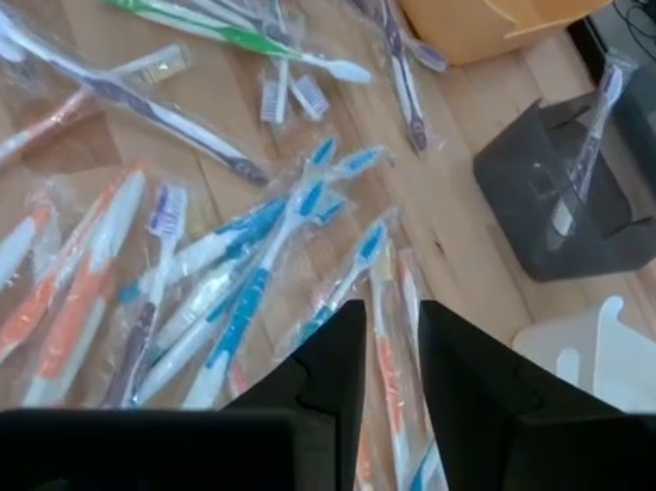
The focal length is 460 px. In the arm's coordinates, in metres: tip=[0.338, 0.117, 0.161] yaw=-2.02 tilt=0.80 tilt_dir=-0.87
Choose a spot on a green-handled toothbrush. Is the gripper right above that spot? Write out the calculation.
Green-handled toothbrush: at (151, 9)
Going straight down, the gripper lands at: (250, 370)
Offset right in the image ≈ -0.086 m
Offset up in the image ≈ 0.223 m
Image right, in the arm's axes = (cos(yaw), sin(yaw)) = (cos(-2.02), sin(-2.02)) = (-0.434, -0.901)
Image up, in the arm's axes = (-sin(yaw), cos(yaw)) = (0.901, -0.434)
Move = offset right × image right + offset up × image up = -0.086 × (-0.434, -0.901) + 0.223 × (0.901, -0.434) = (0.238, -0.019) m
New position = tip + move = (0.338, 0.117) + (0.238, -0.019) = (0.576, 0.098) m
Length of the move = √(0.238² + (-0.019)²) = 0.239 m
Lined up (within 0.02 m)? 0.239 ≥ 0.02, so no
